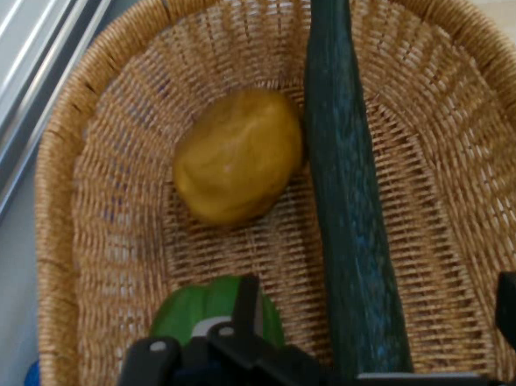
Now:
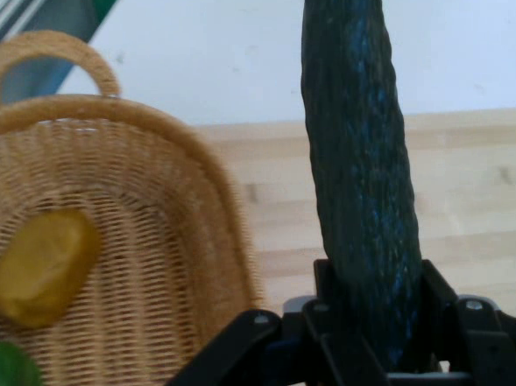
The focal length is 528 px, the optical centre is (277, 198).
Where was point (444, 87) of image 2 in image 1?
out of view
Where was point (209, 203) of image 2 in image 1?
[459, 86]
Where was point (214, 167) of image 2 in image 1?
[475, 31]
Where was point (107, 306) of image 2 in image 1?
hidden
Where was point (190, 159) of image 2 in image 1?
[429, 27]
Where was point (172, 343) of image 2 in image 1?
[423, 273]
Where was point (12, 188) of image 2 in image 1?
[196, 90]
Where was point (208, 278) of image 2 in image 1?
[462, 189]
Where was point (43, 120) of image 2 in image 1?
out of view
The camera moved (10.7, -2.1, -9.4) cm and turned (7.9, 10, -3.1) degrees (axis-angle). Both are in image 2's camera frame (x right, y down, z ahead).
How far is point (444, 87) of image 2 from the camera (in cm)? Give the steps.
In image 1: out of view, so can't triangulate
Depth ~ 55.9 cm
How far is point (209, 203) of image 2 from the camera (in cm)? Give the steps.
In image 1: (459, 86)
Lens distortion: small
With the camera's turn undone = (459, 86) rotated by (-7.9, -10, 3.1) degrees = (362, 171)
Disparity in x = 362 - 209 = 153 px
Pixels from centre = 362 - 277 = 85 px
Depth = (focal length * move right - pixels from centre * move ahead) / disparity = (528 * 10.7 - 85 * (-9.4)) / 153 = (5649.6 - (-799)) / 153 = 6448.6 / 153 = 42.1 cm
